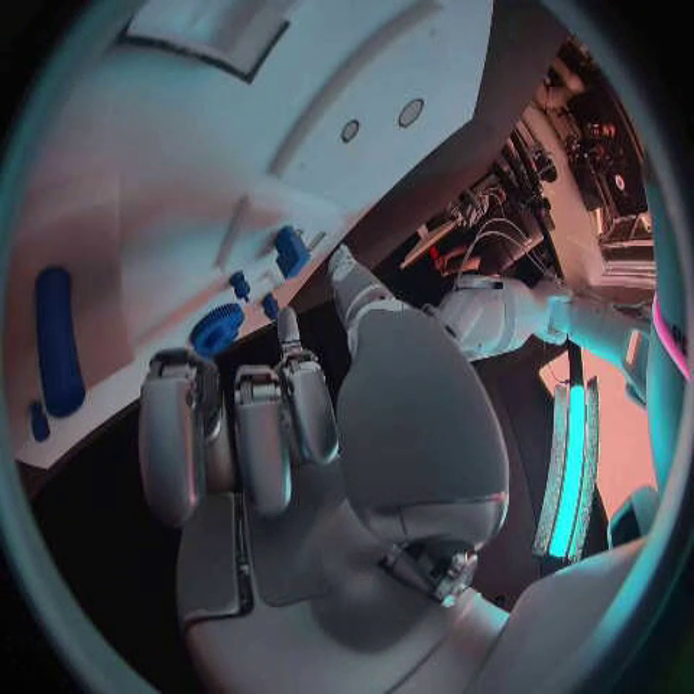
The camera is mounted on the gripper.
What depth would a depth sensor at the camera report for the point at (187,195)? -> Its depth is about 60 mm.
Taking 190 mm as the threshold, is the point at (298,193) beyond it from the camera? -> no
From the camera, how far is the point at (272,284)? -> I'd say 213 mm.
Find the distance between the point at (308,185) and the camera. -> The camera is 109 mm from the point at (308,185).
What's the distance from my viewpoint to the point at (265,185)? -> Estimated at 90 mm.
am i right that the point at (185,262) is further from camera than the point at (336,208) -> no
